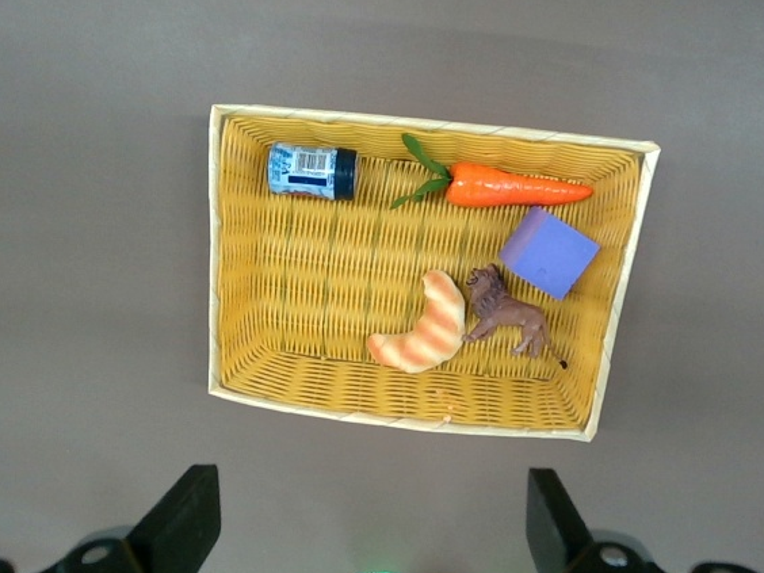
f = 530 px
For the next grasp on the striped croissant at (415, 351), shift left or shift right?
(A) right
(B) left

A

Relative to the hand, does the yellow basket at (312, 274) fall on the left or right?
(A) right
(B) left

B

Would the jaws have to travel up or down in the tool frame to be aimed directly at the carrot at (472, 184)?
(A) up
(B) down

A

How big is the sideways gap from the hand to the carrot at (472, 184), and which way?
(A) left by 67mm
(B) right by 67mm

B

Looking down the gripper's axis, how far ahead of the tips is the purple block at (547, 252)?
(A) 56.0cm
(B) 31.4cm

B

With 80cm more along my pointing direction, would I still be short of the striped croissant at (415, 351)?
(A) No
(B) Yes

A

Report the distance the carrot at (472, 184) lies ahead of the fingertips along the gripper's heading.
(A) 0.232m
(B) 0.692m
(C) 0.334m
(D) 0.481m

C

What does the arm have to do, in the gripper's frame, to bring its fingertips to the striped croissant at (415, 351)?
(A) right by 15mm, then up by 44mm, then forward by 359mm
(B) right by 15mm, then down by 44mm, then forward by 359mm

B

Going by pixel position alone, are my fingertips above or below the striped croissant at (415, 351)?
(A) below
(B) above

A

